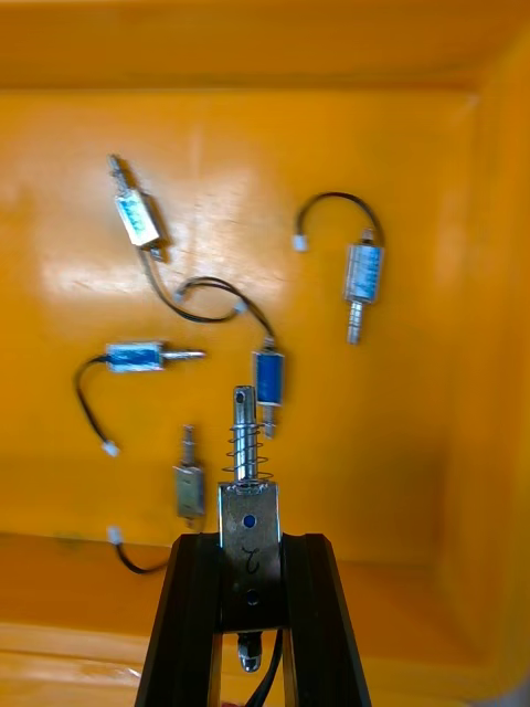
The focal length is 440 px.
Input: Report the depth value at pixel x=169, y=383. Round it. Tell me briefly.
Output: Roughly 0.26 meters.
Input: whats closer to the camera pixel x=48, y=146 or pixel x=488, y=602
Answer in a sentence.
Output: Pixel x=488, y=602 sits closer.
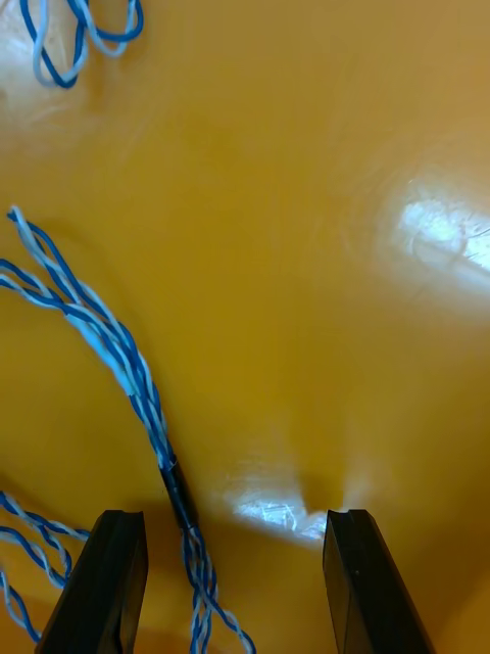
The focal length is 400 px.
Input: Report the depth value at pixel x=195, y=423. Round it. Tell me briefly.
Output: Roughly 0.10 meters.
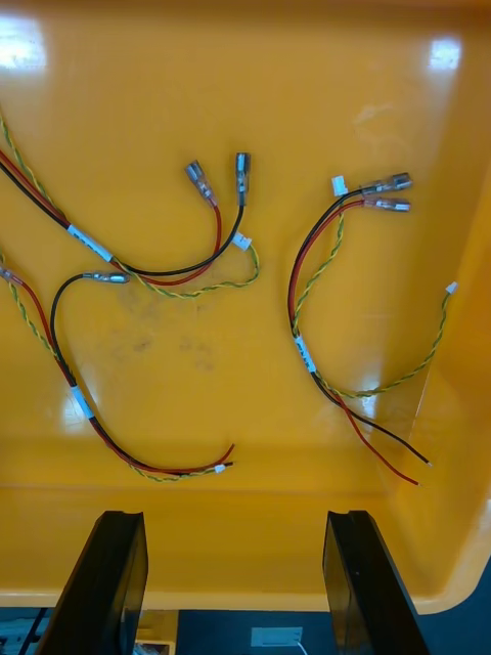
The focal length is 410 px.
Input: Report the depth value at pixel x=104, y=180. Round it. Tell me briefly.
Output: Roughly 0.18 meters.
